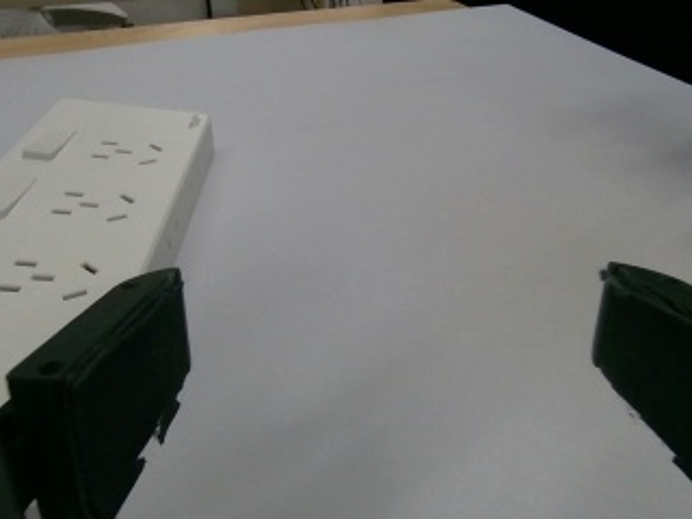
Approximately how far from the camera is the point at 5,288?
0.17 metres

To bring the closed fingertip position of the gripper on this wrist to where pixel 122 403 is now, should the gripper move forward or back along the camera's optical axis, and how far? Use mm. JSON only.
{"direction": "back", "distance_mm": 44}

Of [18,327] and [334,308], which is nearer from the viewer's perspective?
[18,327]

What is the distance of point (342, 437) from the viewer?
0.560 ft

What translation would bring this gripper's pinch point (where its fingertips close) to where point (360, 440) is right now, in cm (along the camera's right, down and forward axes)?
(-0.4, 5.8, 5.7)

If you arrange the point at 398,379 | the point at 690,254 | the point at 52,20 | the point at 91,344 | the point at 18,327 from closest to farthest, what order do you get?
the point at 91,344 → the point at 18,327 → the point at 398,379 → the point at 690,254 → the point at 52,20

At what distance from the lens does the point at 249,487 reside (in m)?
0.15

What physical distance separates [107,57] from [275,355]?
1.007ft

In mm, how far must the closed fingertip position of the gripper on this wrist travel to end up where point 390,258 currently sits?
130

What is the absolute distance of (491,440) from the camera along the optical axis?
0.584 ft

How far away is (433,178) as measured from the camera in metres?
0.30

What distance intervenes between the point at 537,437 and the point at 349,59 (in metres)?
0.36

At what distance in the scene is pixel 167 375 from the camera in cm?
8.5

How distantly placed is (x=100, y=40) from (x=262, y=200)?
0.30 meters

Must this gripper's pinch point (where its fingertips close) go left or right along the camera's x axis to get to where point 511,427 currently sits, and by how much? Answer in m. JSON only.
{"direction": "right", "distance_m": 0.056}

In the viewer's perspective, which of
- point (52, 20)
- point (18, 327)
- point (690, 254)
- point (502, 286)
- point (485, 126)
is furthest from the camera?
point (52, 20)

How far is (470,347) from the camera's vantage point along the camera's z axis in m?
0.21

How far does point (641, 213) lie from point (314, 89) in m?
0.25

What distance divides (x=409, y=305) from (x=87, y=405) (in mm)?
173

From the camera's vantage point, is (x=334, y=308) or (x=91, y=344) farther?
(x=334, y=308)

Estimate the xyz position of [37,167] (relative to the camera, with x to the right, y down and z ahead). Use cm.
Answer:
(-14.6, -4.3, 21.9)

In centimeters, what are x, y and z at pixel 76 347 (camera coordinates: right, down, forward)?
(-3.7, 1.2, 6.4)

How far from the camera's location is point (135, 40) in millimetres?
438

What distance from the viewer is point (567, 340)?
21.8cm

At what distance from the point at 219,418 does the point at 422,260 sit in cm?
12.7

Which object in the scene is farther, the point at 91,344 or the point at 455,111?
the point at 455,111

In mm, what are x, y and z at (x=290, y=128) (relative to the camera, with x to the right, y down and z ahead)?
(-38, -90, 322)
